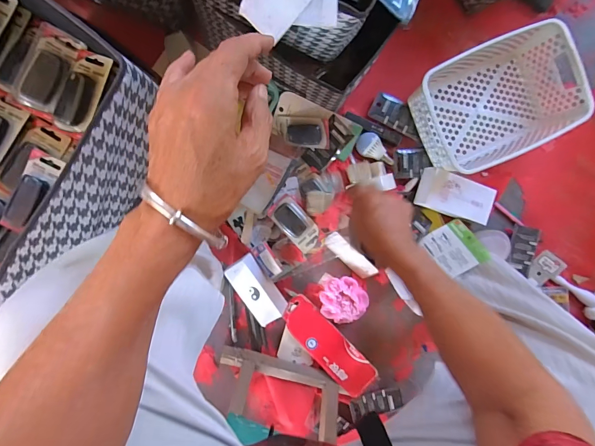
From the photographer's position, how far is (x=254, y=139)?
0.679ft

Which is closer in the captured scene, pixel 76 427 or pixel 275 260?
pixel 76 427

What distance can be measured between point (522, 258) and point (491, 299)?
29.0 cm

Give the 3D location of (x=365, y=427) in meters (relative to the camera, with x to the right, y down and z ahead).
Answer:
(0.070, 0.212, 0.360)

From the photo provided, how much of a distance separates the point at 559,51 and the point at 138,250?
2.581 ft

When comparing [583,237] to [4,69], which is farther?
[583,237]

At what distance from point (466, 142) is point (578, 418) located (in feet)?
1.811

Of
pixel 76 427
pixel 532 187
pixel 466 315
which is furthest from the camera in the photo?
pixel 532 187

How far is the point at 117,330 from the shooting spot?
7.76 inches

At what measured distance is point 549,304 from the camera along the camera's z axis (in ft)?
1.494

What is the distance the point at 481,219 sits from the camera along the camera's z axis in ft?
2.243

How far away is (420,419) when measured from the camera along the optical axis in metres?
0.397

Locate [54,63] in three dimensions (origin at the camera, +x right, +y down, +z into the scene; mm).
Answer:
(-303, -198, 430)

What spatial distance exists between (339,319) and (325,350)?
2.72 inches

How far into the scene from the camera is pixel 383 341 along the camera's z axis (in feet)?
2.411

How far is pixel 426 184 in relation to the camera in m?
0.668

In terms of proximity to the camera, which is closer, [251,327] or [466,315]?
[466,315]

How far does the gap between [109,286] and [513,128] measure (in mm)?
776

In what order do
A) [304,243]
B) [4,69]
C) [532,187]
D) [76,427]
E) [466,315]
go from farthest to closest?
[532,187] → [304,243] → [4,69] → [466,315] → [76,427]

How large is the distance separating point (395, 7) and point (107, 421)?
54.6cm

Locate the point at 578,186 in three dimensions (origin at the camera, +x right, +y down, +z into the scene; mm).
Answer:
(597, -78, 744)

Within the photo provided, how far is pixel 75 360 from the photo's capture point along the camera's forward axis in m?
0.193

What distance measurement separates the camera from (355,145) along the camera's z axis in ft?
2.216
